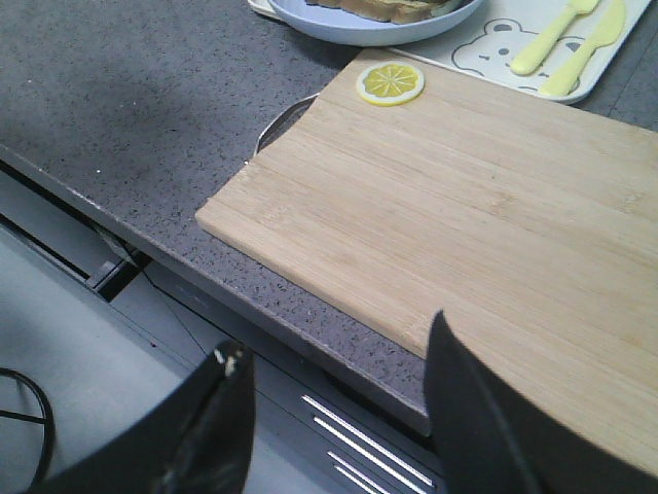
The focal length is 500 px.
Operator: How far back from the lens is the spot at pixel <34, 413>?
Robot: 122.6 centimeters.
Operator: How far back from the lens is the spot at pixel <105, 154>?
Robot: 45.2 centimeters.
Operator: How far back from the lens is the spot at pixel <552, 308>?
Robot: 30.1 centimeters.
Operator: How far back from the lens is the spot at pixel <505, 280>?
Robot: 31.6 centimeters.
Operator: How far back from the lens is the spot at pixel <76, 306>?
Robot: 139.6 centimeters.
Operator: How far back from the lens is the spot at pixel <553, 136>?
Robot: 38.3 centimeters.
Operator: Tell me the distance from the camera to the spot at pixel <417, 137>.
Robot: 39.9 centimeters.
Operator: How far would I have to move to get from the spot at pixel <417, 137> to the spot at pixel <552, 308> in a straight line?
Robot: 16.7 centimeters.
